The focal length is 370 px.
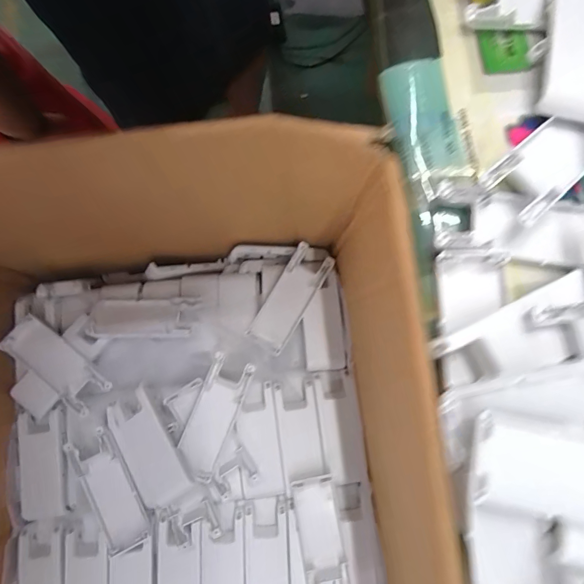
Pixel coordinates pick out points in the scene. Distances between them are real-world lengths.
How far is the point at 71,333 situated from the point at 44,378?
46 millimetres

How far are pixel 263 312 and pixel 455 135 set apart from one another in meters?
0.217

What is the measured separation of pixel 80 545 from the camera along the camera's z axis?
325 mm

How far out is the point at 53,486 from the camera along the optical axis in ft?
1.101

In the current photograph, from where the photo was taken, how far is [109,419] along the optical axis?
0.336 meters

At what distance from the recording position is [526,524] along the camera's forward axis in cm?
18.0

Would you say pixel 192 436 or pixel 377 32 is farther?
pixel 192 436

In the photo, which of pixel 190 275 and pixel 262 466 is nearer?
pixel 262 466

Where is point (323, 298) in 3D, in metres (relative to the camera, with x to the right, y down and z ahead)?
(0.031, 0.006, 0.360)

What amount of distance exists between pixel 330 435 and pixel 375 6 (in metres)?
0.345

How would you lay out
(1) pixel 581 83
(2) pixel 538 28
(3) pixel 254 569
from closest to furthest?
(1) pixel 581 83 < (2) pixel 538 28 < (3) pixel 254 569

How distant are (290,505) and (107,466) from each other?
0.169 m

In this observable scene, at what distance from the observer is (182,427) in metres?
0.325

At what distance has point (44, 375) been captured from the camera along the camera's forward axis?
13.16 inches

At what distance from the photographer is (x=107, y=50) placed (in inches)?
18.51

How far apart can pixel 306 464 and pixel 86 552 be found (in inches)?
8.15

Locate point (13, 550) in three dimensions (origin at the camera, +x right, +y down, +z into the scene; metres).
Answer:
(-0.245, 0.227, 0.321)

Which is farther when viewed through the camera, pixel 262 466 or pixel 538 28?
pixel 262 466

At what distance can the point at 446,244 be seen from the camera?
20.5cm

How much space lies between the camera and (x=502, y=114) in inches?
9.16

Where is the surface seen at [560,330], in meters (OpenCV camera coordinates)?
(0.142, 0.020, 0.193)

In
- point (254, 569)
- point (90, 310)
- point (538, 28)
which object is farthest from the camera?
point (90, 310)

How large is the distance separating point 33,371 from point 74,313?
6.7cm
